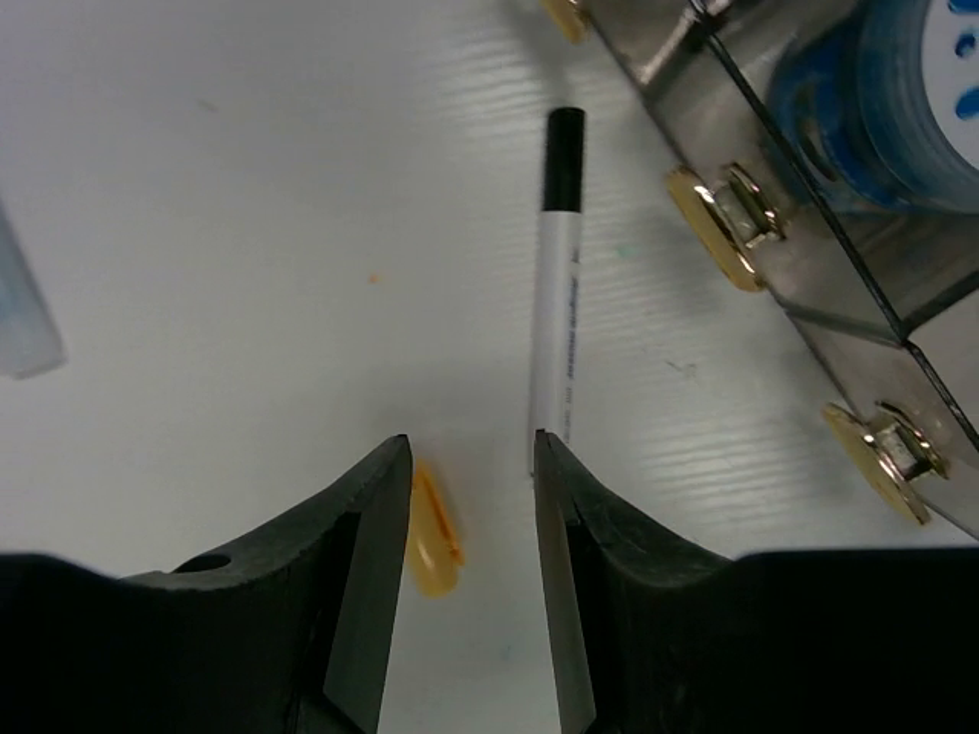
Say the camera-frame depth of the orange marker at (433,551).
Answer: Estimated at 0.203 m.
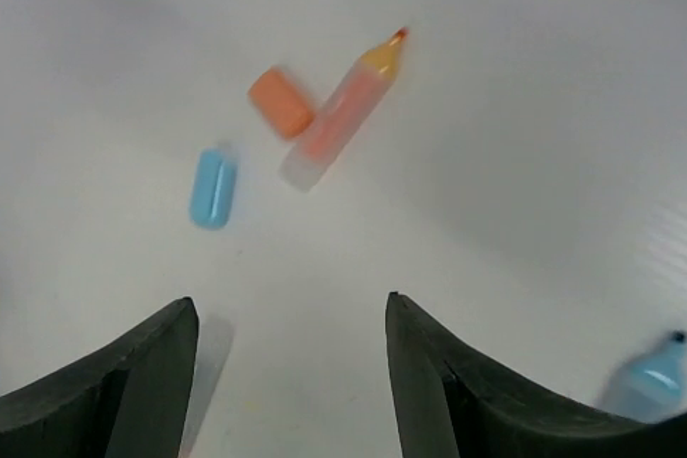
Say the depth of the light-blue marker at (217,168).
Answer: Estimated at 0.333 m.
